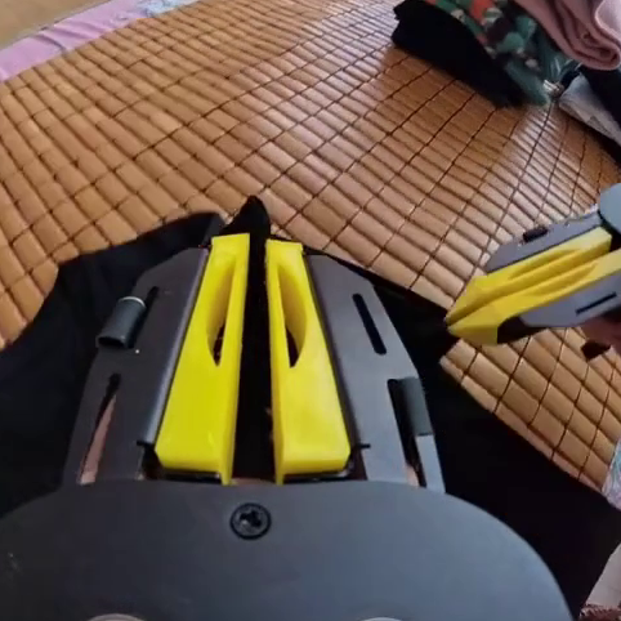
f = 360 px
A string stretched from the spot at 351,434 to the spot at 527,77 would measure 55.1 centimetres.
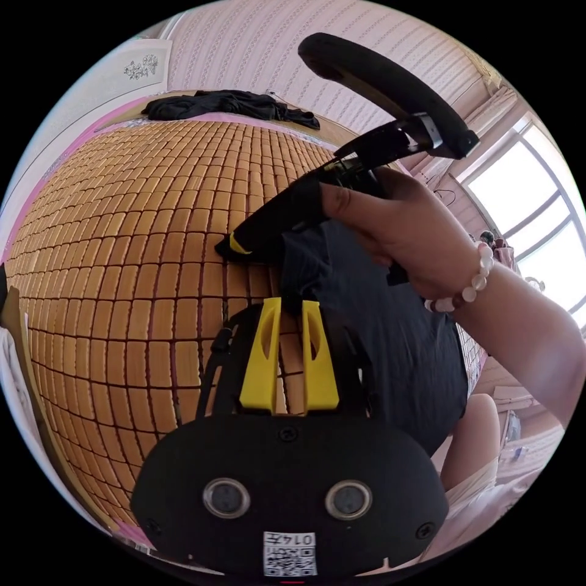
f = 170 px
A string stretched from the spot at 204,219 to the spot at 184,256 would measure 5.4 centimetres.
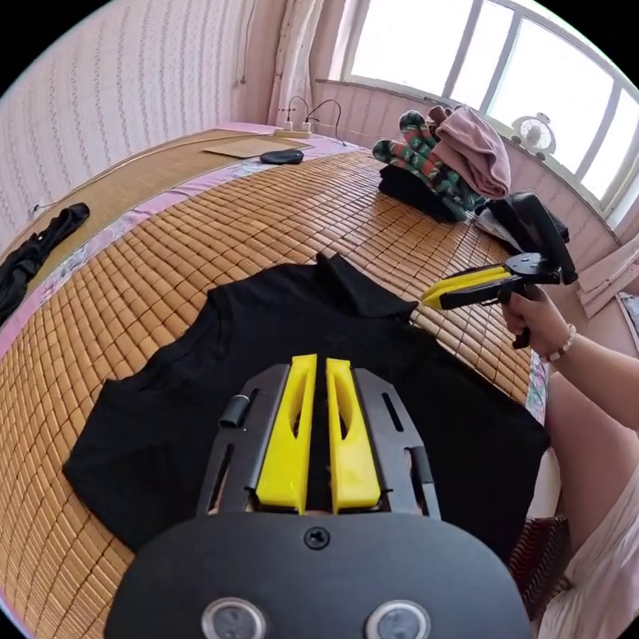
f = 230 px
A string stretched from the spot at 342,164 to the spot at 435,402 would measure 79.5 centimetres.
